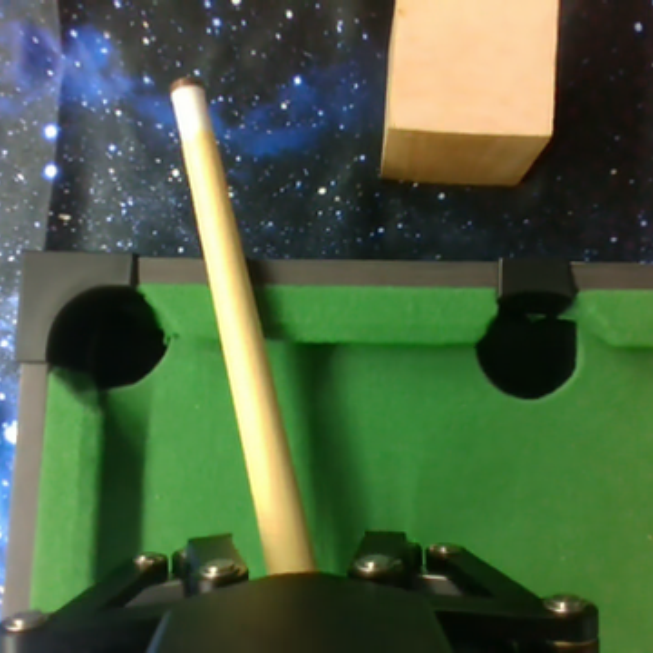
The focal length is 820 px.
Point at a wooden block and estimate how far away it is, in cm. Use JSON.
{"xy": [474, 46], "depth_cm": 29.1}
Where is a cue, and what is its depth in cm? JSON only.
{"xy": [247, 381], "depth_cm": 25.3}
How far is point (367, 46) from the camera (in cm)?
35.3
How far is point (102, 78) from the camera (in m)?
0.354
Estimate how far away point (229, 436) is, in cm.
28.1
